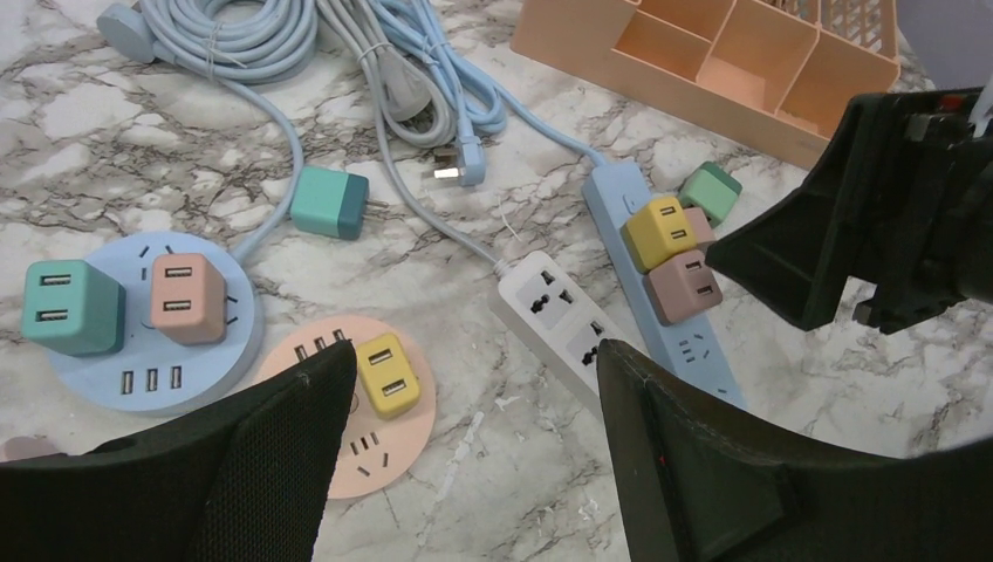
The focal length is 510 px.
Operator: Suppose the photo fades out column by column, beginning on the right. Is the teal plug @ (74,295) gone before the middle of the picture?
Robot: no
Operator: If a reach ended at the teal plug @ (74,295) instead of the white power strip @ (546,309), which way must the arm go to fix it, left or right?
Robot: right
Operator: Which side of the white power strip, left or right in the camera view, faces away from the yellow plug @ (388,375)?
Robot: right
